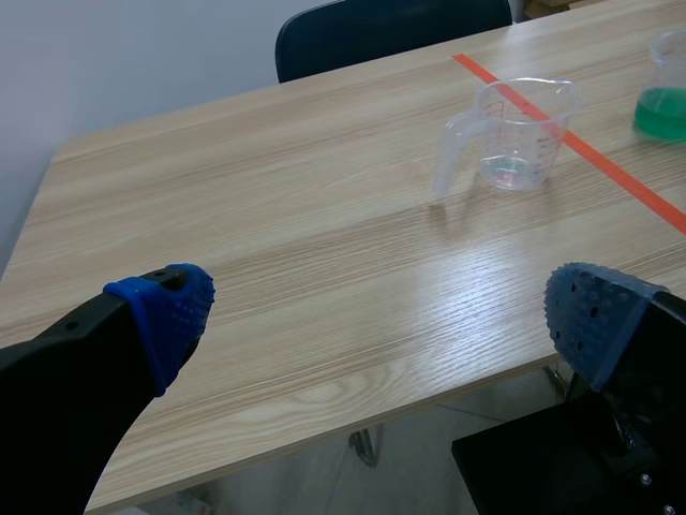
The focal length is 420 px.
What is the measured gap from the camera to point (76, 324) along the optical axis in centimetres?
7.7

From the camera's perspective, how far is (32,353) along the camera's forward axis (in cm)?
6.4

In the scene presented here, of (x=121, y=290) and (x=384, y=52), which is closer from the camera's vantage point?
(x=121, y=290)

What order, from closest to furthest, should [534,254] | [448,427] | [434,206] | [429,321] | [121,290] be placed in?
[121,290], [429,321], [534,254], [434,206], [448,427]

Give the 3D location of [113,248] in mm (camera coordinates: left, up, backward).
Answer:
(258, 20, -463)

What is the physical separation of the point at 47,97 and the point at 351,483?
3.060 feet

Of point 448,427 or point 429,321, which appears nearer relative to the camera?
point 429,321

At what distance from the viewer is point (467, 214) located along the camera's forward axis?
425 millimetres

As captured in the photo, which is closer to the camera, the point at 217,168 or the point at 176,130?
the point at 217,168

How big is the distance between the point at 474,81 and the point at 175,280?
0.635 m

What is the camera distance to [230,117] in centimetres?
64.1

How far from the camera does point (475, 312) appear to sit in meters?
0.344

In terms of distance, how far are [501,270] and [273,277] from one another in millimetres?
208

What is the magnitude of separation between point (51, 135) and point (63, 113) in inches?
1.59

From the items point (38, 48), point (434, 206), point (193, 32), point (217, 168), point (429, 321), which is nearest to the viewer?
point (429, 321)

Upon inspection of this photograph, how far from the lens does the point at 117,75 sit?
2.306ft

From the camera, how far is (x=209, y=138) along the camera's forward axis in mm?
605

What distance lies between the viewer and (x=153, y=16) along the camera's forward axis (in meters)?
0.686

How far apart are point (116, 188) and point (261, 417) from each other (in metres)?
0.399

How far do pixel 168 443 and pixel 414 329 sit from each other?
0.202 meters

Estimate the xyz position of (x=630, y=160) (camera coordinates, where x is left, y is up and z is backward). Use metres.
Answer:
(-0.306, 0.114, -0.449)

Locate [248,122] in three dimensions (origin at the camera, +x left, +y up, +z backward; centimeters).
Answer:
(14.6, 21.3, -62.3)

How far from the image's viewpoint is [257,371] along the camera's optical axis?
334 mm
